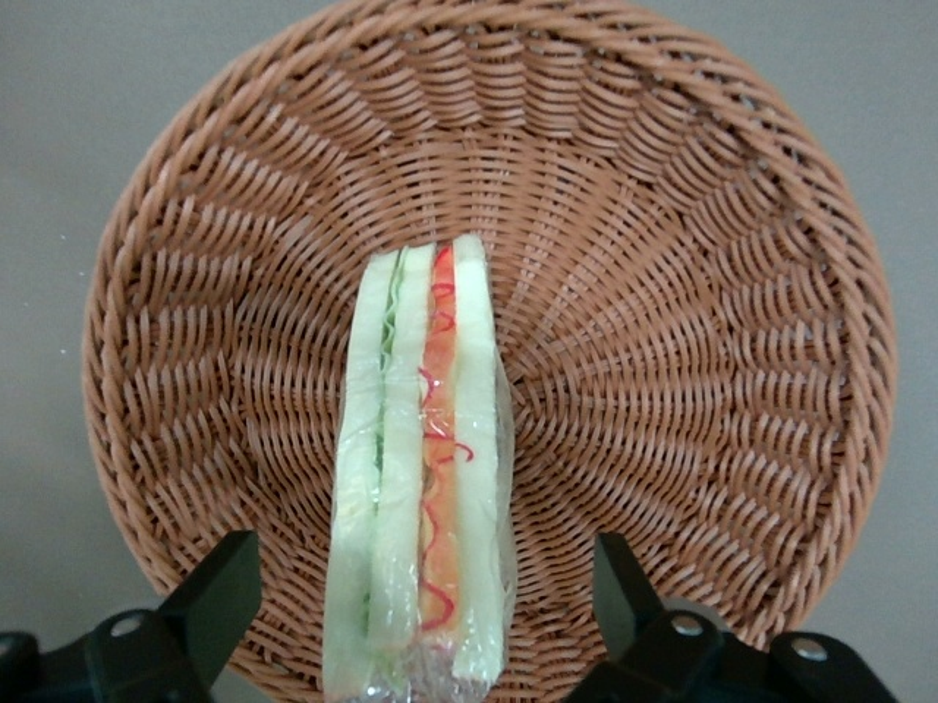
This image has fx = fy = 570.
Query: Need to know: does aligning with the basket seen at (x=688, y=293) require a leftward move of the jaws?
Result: No
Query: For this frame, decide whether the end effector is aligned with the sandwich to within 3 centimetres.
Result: Yes
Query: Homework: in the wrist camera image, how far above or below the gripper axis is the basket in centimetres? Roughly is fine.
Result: up: 7
